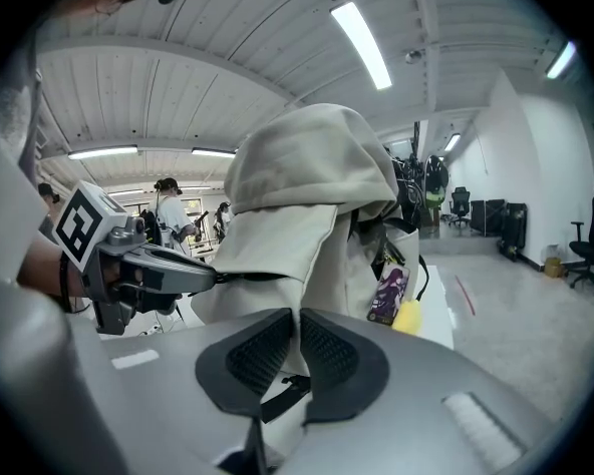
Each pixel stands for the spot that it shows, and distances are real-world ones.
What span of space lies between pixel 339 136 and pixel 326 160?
1.13 inches

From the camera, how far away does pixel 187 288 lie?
0.136 m

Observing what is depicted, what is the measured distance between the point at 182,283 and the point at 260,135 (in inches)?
8.33

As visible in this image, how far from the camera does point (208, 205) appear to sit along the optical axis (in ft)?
15.108

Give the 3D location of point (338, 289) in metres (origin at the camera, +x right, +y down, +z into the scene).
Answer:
(0.051, 0.063, 0.176)

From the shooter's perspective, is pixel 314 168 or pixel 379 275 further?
pixel 379 275

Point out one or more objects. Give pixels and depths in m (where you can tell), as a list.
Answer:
- hanging charm tag (389, 291): 0.190 m
- black strap (285, 393)

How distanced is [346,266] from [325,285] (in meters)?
0.042

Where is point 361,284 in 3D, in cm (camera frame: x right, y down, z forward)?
(9.0, 6.5, 19.6)

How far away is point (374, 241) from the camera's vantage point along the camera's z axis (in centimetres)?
21.1

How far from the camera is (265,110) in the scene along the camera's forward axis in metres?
2.018

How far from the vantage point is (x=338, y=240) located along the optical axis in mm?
172

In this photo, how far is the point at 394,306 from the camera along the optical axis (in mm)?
186

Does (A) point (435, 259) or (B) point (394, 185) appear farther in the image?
(A) point (435, 259)

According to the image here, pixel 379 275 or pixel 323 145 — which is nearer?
pixel 323 145

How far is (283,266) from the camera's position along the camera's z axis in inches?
5.21

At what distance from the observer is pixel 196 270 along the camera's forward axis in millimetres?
150

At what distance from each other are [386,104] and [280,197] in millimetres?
3396
